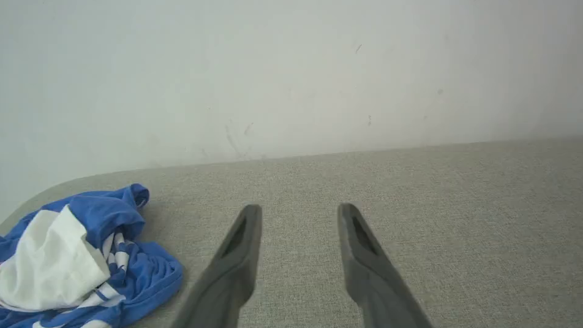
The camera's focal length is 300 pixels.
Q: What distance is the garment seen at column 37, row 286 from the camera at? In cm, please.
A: 21.9 cm
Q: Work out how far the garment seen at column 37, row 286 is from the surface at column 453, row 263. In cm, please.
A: 32.1 cm
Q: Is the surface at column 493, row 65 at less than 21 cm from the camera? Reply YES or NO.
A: NO
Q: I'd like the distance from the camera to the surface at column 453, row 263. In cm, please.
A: 24.8 cm
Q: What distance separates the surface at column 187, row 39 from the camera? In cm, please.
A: 47.9 cm
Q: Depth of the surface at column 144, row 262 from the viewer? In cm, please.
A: 25.3 cm
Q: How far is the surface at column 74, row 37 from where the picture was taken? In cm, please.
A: 47.5 cm
